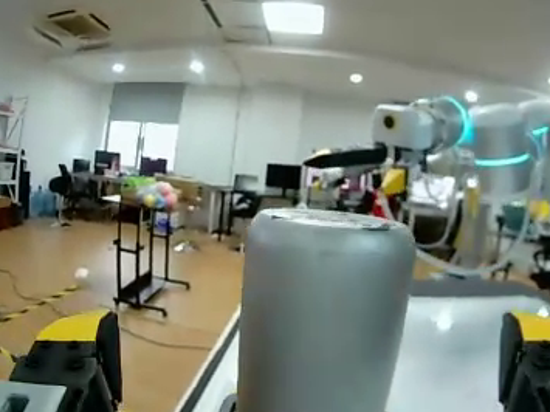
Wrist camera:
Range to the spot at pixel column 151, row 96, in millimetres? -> 5054 millimetres
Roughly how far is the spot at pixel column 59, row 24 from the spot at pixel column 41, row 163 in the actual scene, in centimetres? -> 221.1 centimetres
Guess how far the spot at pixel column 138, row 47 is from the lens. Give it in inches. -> 147.8 inches
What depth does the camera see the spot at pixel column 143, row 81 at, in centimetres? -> 502.5 centimetres
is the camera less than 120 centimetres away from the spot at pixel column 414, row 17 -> No
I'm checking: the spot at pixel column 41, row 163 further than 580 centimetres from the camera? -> No
